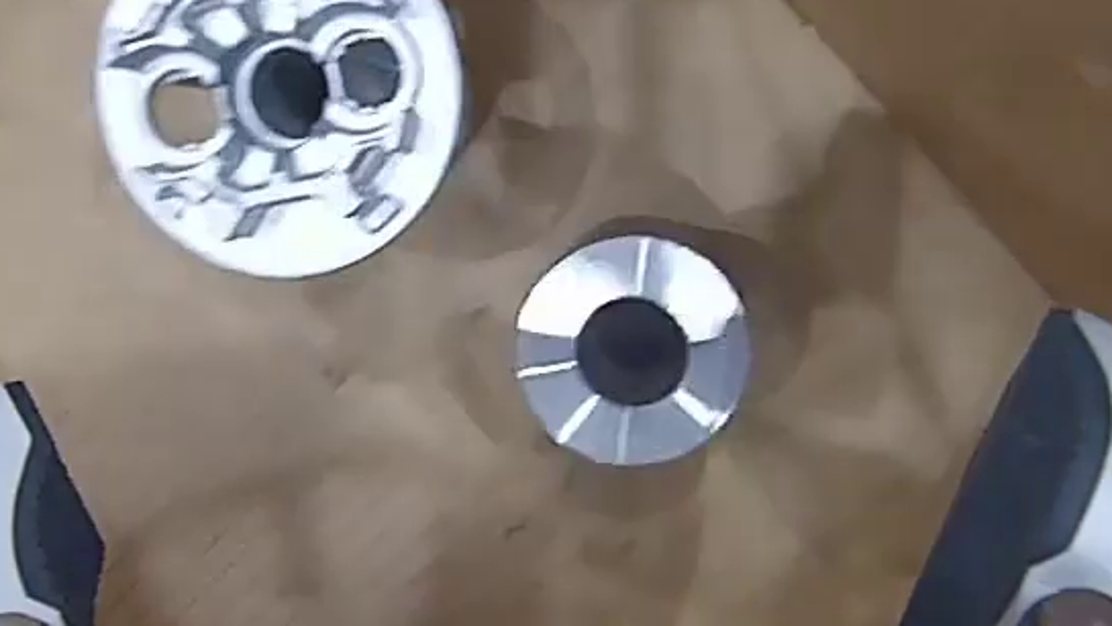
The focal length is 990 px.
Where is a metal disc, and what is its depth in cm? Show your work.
Location: (627, 339)
Opposite edges: (518, 369), (747, 331)
Size in pixels = sqrt((747 - 518)^2 + (369 - 331)^2) = 232 px
Real size: about 3.8 cm
Depth = focal length * real size / size in pixels = 990 * 3.8 / 232 = 16.2 cm
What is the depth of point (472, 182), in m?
0.209
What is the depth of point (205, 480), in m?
0.228
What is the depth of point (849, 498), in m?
0.217
